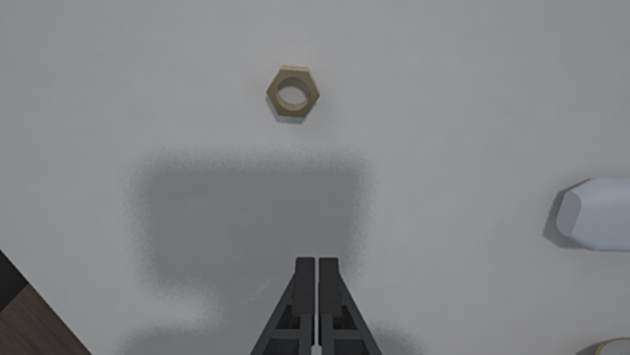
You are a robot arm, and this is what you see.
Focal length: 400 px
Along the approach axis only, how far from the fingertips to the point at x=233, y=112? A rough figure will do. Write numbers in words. one centimetre
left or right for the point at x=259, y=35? left
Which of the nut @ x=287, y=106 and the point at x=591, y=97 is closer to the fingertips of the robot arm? the nut @ x=287, y=106
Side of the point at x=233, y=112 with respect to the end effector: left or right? left
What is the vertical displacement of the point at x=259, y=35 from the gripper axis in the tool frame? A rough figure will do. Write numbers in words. up by five centimetres
